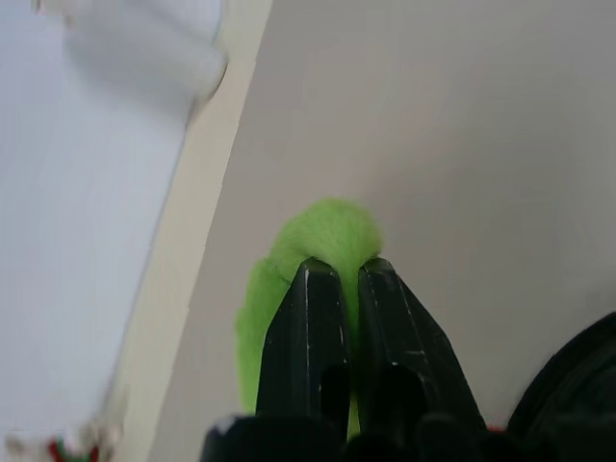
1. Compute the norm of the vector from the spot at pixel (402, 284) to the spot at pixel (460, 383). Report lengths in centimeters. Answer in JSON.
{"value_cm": 2.1}
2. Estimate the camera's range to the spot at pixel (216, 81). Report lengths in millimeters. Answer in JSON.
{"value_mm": 555}
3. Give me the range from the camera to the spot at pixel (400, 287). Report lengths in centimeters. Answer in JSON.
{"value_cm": 7.5}
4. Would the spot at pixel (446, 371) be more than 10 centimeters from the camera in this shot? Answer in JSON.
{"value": false}
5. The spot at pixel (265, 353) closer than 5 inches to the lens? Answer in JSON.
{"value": true}
